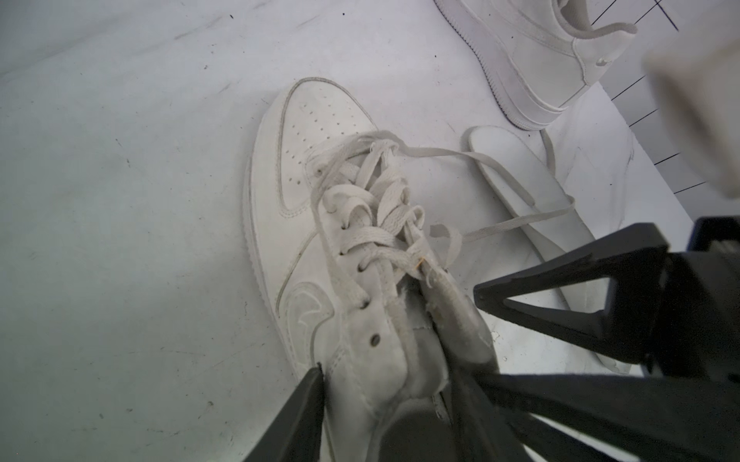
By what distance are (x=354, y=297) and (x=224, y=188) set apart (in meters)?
0.13

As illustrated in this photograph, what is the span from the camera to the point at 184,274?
150 mm

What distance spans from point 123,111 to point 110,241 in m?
0.08

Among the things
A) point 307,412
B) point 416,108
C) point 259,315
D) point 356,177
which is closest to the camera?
point 307,412

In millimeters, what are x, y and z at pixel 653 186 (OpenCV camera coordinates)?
(437, -67, 413)

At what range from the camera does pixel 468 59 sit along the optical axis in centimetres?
32.8

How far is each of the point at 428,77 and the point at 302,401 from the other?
30.3 cm

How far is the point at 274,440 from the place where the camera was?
6.2 centimetres

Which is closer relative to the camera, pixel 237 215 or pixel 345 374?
pixel 345 374

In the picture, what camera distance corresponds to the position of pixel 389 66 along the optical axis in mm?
266

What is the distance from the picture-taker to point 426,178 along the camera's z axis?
24.0cm

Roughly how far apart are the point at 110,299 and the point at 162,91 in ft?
0.42

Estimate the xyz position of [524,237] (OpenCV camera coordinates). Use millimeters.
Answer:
(149, 6, 266)

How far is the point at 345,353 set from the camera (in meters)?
0.09

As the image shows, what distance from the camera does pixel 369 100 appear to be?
24.1cm

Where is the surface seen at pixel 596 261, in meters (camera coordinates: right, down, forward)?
(0.095, 0.012, 0.114)

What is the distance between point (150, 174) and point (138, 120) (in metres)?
0.04

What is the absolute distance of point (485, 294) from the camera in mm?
140

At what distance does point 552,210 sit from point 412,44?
230 millimetres

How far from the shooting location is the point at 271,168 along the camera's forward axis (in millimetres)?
155

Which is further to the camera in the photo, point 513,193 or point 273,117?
point 513,193

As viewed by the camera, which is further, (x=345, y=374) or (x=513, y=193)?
(x=513, y=193)

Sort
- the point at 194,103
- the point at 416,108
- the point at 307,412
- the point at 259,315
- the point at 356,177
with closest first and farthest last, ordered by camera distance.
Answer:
the point at 307,412
the point at 356,177
the point at 259,315
the point at 194,103
the point at 416,108
